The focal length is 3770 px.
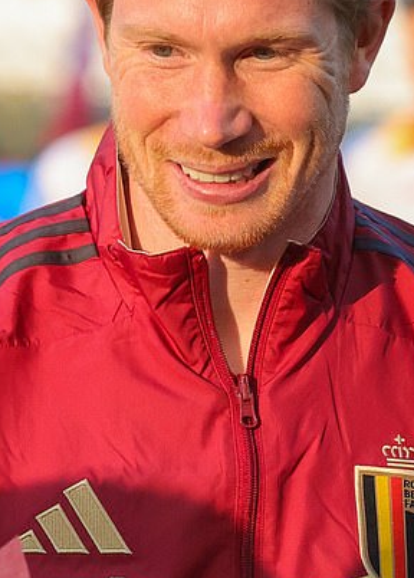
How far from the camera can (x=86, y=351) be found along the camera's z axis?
433 centimetres

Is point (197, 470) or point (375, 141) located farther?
point (375, 141)

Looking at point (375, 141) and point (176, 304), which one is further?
point (375, 141)

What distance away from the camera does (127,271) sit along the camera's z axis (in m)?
4.36

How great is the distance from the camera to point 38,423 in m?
4.28

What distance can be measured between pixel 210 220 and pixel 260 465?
28 centimetres

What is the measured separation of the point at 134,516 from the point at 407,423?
0.39m

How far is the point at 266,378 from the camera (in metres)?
4.34

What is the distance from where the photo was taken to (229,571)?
4.18 metres

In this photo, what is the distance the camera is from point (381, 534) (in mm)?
4306

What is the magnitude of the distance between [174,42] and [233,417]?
45cm

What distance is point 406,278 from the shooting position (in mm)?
4642

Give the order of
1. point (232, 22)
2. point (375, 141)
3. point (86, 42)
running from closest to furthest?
1. point (232, 22)
2. point (375, 141)
3. point (86, 42)

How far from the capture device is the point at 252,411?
4271mm

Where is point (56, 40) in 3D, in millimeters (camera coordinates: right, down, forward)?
(-903, -1491, 22724)

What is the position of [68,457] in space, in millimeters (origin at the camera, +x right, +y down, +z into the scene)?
(-157, 191, 4253)

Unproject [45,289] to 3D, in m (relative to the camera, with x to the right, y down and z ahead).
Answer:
(-0.19, 0.00, 4.40)

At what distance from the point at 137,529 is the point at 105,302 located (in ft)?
1.04

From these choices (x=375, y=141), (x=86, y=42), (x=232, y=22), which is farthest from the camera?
(x=86, y=42)

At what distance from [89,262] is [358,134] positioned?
17062 mm

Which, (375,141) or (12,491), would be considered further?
(375,141)

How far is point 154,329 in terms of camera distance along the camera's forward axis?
434 cm

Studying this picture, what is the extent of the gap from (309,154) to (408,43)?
34.3 ft
